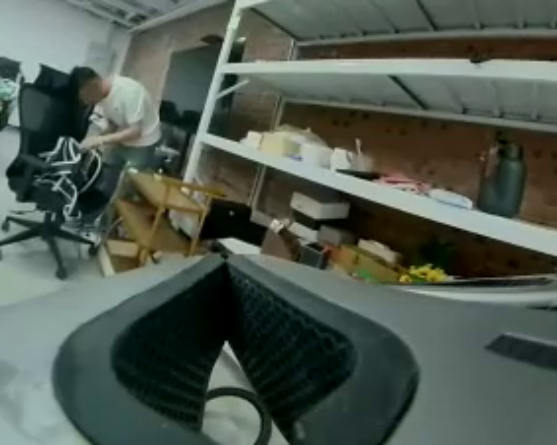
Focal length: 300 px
**Report the depth value at the point at (121,2).**
3.36 metres

**Need depth of the point at (241,186) from the camera.**
2.29 metres

**Now determine: the point at (286,36) or the point at (319,67), which is farther from the camera?**
The point at (286,36)

**Depth to the point at (180,71), please.**
2.26 metres

